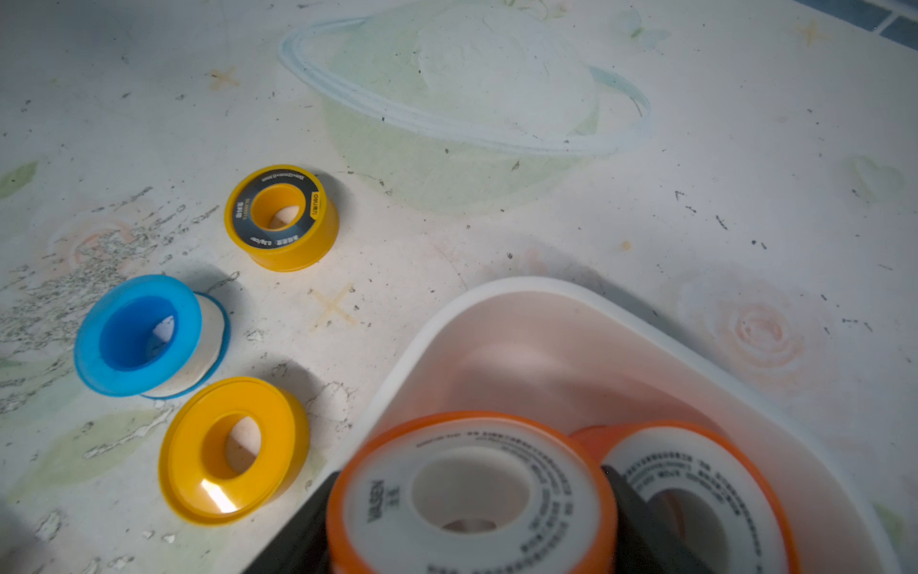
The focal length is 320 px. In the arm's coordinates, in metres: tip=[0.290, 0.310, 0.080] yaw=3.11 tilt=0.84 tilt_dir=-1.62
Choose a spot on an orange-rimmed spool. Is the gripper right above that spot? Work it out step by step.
Orange-rimmed spool: at (557, 497)
Where the gripper would land: (461, 462)
Error right in the picture ≈ 0.019 m
Error up in the picture ≈ 0.002 m
Picture right, in the arm's axes = (cos(yaw), sin(yaw)) = (cos(3.11), sin(3.11)) = (-1.000, 0.032)
Picture up, in the arm's axes = (-sin(yaw), cos(yaw)) = (-0.032, -1.000)
Move = error right × picture right + error up × picture up = 0.019 × (-1.000, 0.032) + 0.002 × (-0.032, -1.000) = (-0.019, -0.001) m
Target = tip + move = (0.290, 0.310) + (-0.019, -0.001) = (0.271, 0.309) m
Length of the move = √((-0.019)² + (-0.001)²) = 0.019 m
Lined up (within 0.02 m)? 0.019 < 0.02, so yes
